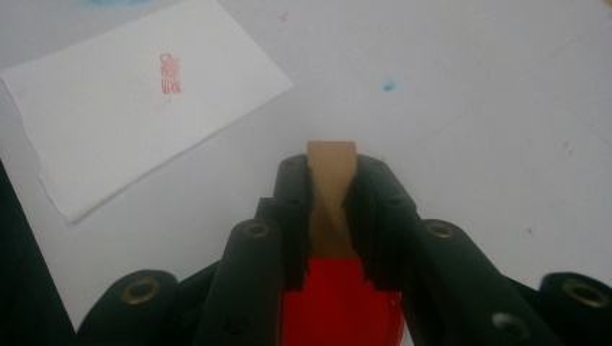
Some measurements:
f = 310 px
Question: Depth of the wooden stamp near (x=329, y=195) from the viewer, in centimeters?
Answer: 9.7

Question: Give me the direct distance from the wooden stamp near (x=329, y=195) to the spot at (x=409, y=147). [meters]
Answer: 0.129

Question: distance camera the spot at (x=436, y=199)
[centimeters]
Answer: 19.5

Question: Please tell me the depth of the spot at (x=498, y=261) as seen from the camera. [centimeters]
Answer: 18.6

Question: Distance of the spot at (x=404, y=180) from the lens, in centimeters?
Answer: 19.7

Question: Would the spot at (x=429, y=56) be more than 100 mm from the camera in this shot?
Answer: yes

